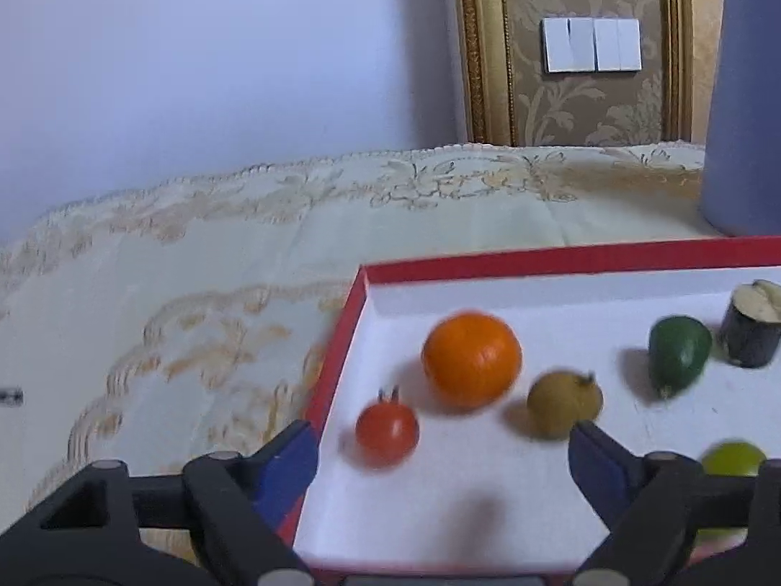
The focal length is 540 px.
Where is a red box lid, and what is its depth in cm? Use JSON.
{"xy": [604, 257], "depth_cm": 29.1}
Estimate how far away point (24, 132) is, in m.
0.743
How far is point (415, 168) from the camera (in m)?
0.550
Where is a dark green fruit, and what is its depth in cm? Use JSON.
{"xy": [678, 351], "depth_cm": 22.2}
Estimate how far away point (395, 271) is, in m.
0.299
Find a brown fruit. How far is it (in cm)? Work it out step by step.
Pixel: (565, 406)
Edges: (529, 419), (598, 385)
Apparent size = √((598 - 529)² + (419 - 385)²) = 77 px
Actual size ≈ 3.1 cm
Distance from the camera = focal length × actual size / apparent size = 540 × 3.1 / 77 = 21.7 cm
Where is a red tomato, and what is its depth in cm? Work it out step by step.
Pixel: (387, 433)
Edges: (359, 458), (411, 408)
Apparent size = √((411 - 359)² + (458 - 408)²) = 72 px
Actual size ≈ 2.9 cm
Distance from the camera = focal length × actual size / apparent size = 540 × 2.9 / 72 = 21.8 cm
